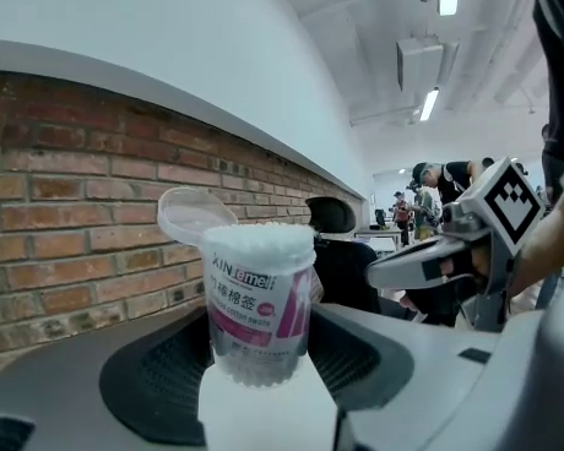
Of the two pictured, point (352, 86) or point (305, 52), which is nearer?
point (305, 52)

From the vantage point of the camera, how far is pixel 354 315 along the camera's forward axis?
0.242 ft

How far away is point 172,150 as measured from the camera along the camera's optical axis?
1.482 ft

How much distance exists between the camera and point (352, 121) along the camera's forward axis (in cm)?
326.2

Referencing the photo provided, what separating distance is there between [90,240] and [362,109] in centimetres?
432.3

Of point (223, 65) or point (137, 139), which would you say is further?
point (223, 65)

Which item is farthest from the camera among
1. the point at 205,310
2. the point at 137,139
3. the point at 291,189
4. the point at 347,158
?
the point at 347,158

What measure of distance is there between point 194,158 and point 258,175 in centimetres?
34.2

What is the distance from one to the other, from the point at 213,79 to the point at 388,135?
198.00 inches

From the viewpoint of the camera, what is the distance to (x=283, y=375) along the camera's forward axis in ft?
0.239

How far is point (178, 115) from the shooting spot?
18.14 inches

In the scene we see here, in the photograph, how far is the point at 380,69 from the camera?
2126 mm

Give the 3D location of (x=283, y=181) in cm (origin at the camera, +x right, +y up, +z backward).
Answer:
(1.3, 24.6, -103.1)

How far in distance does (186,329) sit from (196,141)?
1.994 ft

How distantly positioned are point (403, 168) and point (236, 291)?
522.5 cm

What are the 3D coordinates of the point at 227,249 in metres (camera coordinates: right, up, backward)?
(-0.019, -0.009, -0.064)

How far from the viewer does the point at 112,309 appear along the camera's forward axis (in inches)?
11.78

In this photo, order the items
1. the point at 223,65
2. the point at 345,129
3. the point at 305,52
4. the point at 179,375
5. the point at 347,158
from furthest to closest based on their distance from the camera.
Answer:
the point at 345,129 → the point at 347,158 → the point at 305,52 → the point at 223,65 → the point at 179,375

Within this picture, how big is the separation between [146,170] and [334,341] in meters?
0.522

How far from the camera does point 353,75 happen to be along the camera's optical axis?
2275 mm

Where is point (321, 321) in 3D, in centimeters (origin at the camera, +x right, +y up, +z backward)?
(1.8, -4.2, -7.8)

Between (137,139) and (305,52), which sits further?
(305,52)

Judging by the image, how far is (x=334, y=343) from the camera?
0.070 metres
